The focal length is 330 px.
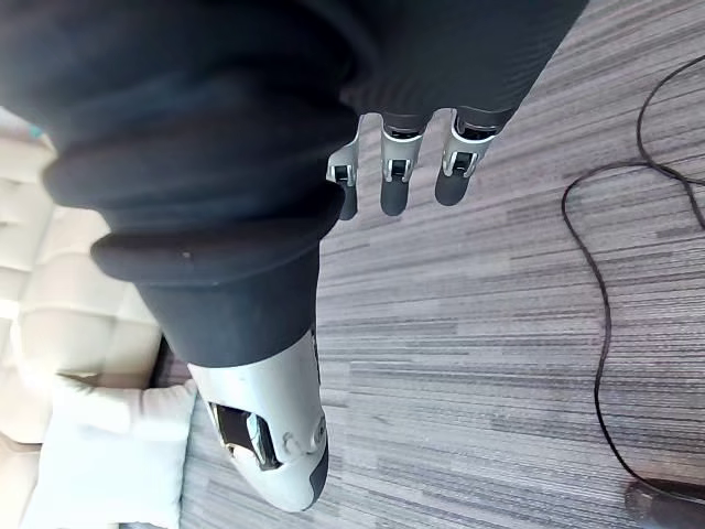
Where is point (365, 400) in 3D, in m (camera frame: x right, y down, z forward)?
(0.047, 0.272, 0.733)

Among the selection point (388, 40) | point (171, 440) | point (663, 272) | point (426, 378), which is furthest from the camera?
point (171, 440)

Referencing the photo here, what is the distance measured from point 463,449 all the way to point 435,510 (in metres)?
0.12

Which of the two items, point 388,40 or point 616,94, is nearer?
point 388,40

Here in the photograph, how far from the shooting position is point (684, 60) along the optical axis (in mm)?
536

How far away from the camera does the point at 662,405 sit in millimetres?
463

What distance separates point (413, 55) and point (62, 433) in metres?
1.35

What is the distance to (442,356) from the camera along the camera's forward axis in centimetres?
65.4

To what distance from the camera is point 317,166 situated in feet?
0.19

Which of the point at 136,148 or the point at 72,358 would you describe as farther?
the point at 72,358

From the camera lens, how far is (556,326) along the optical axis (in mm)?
556

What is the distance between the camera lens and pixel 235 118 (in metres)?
0.04

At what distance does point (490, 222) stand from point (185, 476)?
3.699ft

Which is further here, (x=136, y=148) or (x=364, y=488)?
(x=364, y=488)

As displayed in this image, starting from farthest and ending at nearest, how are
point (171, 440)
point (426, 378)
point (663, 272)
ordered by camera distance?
point (171, 440) > point (426, 378) > point (663, 272)

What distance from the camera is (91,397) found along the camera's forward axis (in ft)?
3.48

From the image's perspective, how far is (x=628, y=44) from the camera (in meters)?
0.59

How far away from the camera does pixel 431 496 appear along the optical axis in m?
0.61

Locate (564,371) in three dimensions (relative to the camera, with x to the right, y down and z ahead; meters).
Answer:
(0.356, 0.153, 0.536)

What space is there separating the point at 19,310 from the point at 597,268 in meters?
1.65

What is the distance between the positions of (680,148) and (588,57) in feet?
0.84

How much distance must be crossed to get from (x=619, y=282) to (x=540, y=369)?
183mm

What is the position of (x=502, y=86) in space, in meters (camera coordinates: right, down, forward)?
(0.036, -0.043, 0.075)
